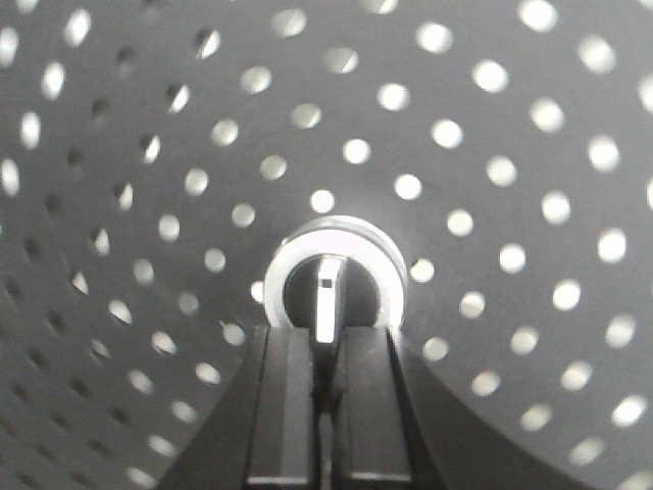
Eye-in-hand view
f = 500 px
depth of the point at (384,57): 13.1 centimetres
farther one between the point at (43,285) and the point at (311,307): The point at (43,285)
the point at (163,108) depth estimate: 14.3 centimetres
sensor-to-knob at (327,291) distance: 11.8 centimetres
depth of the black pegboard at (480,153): 13.4 centimetres
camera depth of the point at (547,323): 14.3 centimetres
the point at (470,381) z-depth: 14.9 centimetres
